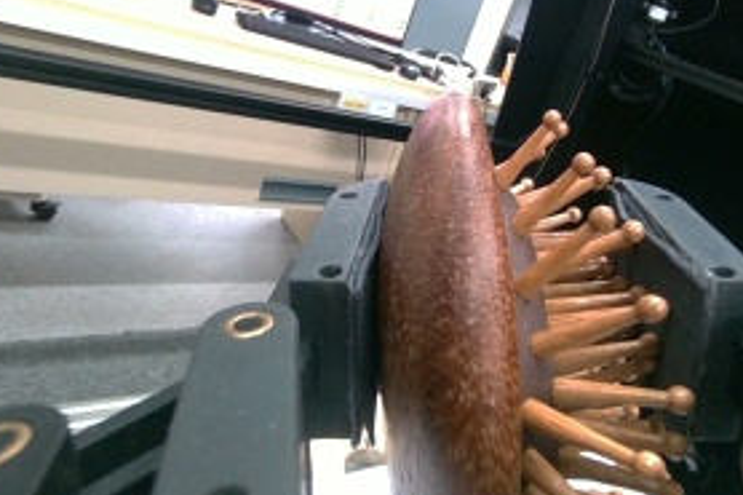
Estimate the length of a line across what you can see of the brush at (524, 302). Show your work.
Real size ≈ 4.1 cm
Endpoints: (380, 305), (666, 300)
Size in the image = √((666 − 380)² + (305 − 300)²) = 286 px
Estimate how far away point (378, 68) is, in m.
1.605
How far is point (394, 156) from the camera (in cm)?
164.8
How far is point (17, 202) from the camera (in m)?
1.686
